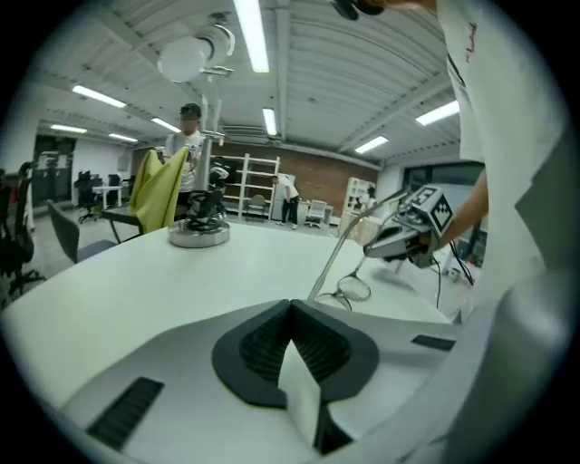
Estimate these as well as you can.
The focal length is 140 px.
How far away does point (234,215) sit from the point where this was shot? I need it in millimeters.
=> Approx. 4152 mm
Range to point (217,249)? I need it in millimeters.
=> Approx. 266 mm
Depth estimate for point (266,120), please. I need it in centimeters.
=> Approx. 250.4 cm
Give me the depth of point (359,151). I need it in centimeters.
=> Approx. 340.5 cm
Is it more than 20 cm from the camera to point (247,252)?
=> Yep
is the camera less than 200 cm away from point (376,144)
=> Nope
